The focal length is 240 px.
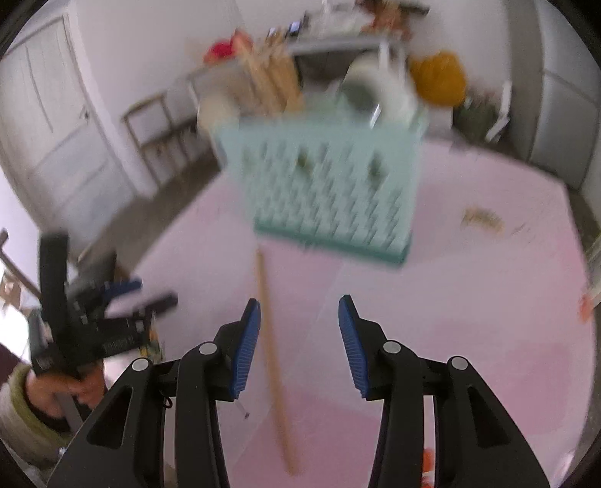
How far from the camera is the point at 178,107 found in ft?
4.884

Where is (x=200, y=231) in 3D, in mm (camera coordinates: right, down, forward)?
(-149, -20, 330)

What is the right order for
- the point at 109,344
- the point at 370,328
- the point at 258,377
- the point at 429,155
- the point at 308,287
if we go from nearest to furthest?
the point at 370,328 → the point at 109,344 → the point at 258,377 → the point at 308,287 → the point at 429,155

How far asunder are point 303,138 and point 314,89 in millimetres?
1379

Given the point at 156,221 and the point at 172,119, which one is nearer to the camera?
the point at 156,221

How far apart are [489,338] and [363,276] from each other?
14.6 centimetres

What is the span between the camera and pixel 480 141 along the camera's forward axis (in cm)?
124.2

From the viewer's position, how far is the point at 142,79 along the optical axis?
44.08 inches

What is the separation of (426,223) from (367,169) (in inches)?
5.91

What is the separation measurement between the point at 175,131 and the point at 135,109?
0.468 metres

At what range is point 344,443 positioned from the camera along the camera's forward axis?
0.127m

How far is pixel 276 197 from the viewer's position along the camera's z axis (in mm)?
221

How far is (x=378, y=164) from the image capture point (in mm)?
146

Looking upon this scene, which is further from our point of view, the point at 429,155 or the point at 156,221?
the point at 156,221

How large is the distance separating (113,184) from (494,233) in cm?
215.2

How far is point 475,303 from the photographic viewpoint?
0.176 m

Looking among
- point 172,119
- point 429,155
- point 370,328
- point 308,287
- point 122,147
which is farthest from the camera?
point 172,119

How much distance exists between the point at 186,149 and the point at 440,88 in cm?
195.2

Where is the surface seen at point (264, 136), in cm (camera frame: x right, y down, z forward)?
(-2.9, -8.5, 17.1)

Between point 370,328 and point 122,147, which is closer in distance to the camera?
point 370,328

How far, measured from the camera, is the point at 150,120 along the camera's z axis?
1319 mm

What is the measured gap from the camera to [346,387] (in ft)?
0.525

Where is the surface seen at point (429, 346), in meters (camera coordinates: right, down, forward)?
(0.110, 0.087, 0.165)
